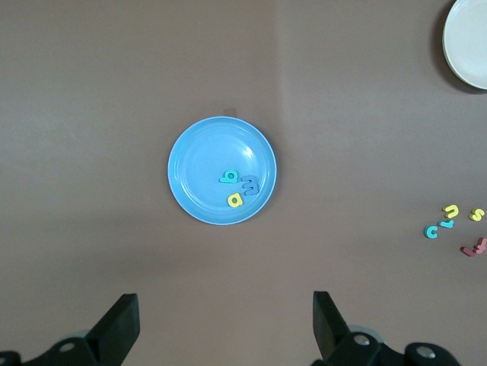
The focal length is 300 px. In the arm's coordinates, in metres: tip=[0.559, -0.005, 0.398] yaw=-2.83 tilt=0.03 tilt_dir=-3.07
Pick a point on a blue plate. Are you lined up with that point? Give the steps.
Blue plate: pixel (218, 145)
Going straight down, the gripper lands at: (234, 199)
Gap right in the picture ≈ -0.028 m
Gap up in the picture ≈ 0.102 m
Picture right, in the arm's axes = (cos(yaw), sin(yaw)) = (cos(-2.83), sin(-2.83)) = (-0.952, -0.307)
Picture up, in the arm's axes = (-sin(yaw), cos(yaw)) = (0.307, -0.952)
Move = gap right · picture right + gap up · picture up = -0.028 · (-0.952, -0.307) + 0.102 · (0.307, -0.952) = (0.058, -0.089) m
Target = tip + move = (0.559, -0.005) + (0.058, -0.089) = (0.617, -0.094) m
Distance to move = √(0.058² + (-0.089)²) = 0.106 m
Lined up (within 0.02 m)? 0.106 ≥ 0.02, so no
